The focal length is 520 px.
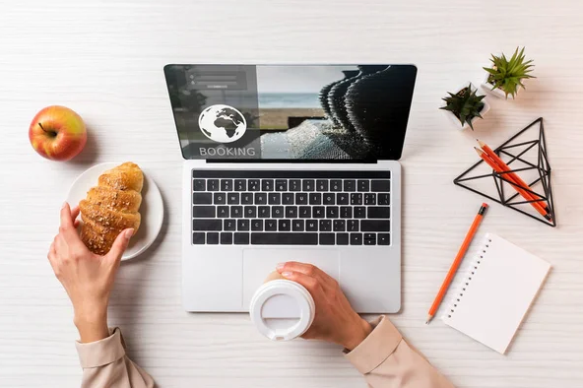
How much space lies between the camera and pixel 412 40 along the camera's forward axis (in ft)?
2.96

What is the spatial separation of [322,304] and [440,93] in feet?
1.39

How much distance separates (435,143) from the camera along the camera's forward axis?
2.96 feet

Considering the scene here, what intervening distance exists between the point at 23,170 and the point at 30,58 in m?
0.20

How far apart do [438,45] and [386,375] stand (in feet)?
1.87

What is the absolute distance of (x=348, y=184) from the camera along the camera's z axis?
0.88m

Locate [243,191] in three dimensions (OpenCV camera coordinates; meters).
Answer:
(-0.08, 0.00, 0.88)

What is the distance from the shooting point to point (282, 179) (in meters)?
0.88

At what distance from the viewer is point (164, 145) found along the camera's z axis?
0.90 meters

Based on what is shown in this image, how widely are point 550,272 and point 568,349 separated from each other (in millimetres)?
135

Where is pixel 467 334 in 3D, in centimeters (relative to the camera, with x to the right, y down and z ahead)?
(30, 24, 88)

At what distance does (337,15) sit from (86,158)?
51 cm

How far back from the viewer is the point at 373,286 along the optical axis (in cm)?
88

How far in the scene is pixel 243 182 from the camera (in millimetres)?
876

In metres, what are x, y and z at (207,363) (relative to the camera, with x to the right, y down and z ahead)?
(-0.15, 0.29, 0.89)

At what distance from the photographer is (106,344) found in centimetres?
83

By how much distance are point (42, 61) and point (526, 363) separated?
0.99 meters

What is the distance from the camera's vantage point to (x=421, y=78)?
2.96 ft
